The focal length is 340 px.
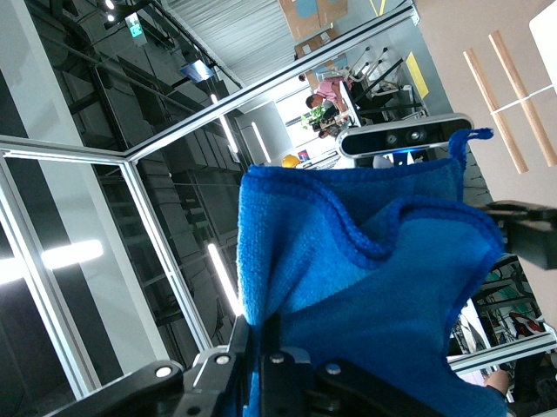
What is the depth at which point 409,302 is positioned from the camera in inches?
6.10

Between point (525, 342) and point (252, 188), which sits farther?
point (525, 342)

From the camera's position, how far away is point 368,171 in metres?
0.149

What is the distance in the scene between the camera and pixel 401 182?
15.2cm

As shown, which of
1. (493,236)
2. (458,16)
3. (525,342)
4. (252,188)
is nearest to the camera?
(252,188)

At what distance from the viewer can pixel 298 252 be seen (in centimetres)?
13.8

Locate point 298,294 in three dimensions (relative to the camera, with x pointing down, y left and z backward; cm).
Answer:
(3.6, -0.7, -14.3)

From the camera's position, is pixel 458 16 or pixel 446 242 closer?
pixel 446 242

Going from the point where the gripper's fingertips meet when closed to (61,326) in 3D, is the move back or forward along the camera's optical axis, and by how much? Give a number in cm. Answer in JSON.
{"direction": "forward", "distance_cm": 55.1}

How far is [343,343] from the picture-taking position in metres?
0.151

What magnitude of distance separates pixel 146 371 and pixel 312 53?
3.729ft

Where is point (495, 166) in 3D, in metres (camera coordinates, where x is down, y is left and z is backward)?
(-0.123, -0.608, -0.944)

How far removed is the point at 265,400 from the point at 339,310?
0.070 metres

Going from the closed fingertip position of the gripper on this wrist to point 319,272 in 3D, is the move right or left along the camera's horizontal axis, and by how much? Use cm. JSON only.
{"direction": "right", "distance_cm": 2.7}

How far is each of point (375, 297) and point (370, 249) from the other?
0.034m

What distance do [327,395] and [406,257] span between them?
7.2 centimetres

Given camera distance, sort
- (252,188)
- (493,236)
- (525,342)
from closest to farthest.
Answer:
1. (252,188)
2. (493,236)
3. (525,342)

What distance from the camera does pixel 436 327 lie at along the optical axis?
0.514ft

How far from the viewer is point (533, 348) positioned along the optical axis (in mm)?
1210

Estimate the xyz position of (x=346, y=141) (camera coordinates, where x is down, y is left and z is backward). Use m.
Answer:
(-0.058, -0.056, -0.284)

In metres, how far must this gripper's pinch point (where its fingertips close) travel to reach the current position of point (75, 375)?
0.747

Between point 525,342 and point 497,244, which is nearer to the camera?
point 497,244

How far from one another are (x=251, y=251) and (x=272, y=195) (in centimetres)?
2.4

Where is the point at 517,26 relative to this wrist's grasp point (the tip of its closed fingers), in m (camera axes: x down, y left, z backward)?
(-0.411, -0.463, -0.475)

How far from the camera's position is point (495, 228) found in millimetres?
151

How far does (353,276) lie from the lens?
0.136m

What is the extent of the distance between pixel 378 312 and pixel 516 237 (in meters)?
0.087
